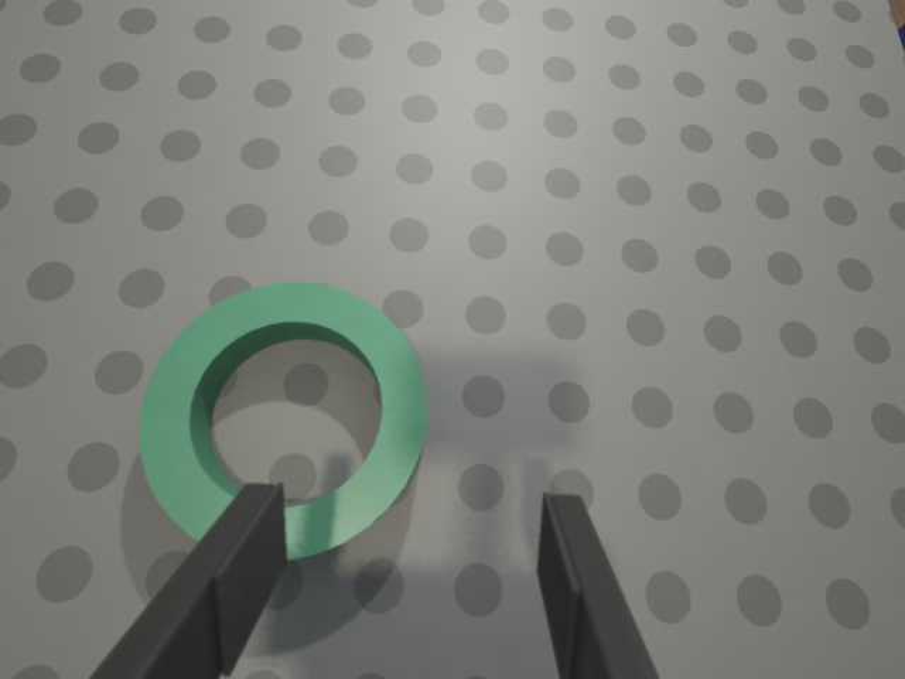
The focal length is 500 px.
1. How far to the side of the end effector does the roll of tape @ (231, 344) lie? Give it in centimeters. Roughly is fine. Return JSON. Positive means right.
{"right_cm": -8}
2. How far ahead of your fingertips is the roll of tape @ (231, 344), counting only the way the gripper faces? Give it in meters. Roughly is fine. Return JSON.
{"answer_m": 0.09}
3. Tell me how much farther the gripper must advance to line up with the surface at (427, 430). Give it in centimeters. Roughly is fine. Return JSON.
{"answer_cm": 10}
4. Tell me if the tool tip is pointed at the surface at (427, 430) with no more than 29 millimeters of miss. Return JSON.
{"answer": true}
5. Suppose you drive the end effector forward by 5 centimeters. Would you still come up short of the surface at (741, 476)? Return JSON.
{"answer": true}
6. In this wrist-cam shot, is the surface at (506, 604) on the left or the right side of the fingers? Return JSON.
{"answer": "right"}
